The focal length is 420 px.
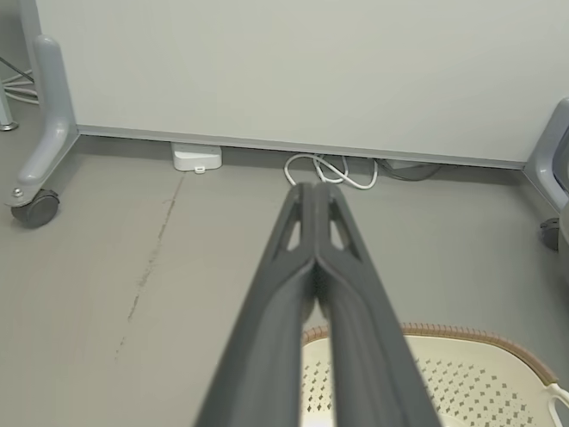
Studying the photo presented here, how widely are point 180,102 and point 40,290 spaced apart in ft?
1.193

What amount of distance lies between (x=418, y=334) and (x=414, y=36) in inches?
19.12

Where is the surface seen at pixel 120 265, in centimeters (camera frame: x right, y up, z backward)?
(-24.2, -7.6, -66.3)

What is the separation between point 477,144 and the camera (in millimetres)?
814

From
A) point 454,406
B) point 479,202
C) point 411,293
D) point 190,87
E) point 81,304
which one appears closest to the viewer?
point 454,406

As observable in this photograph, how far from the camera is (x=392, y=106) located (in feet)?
2.479

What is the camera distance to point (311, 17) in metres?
0.644

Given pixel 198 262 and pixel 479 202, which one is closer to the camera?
pixel 198 262

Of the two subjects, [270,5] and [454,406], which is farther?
[270,5]

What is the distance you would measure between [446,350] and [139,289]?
1.392 ft

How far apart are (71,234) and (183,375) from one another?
0.308 m

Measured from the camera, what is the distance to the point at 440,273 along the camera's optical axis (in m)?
0.705

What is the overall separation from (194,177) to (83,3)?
346mm

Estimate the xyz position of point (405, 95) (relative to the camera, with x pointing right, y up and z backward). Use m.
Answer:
(0.222, 0.217, -0.740)

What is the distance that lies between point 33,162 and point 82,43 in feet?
0.680

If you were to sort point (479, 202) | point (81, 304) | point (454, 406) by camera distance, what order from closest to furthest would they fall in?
point (454, 406)
point (81, 304)
point (479, 202)

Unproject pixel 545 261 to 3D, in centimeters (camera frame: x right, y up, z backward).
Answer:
(48.5, -9.1, -74.7)

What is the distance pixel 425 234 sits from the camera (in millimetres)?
770

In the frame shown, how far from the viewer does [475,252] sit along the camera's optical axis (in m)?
0.749

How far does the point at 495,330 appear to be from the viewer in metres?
0.632

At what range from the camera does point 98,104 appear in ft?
2.494

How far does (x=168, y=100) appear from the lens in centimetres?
75.1
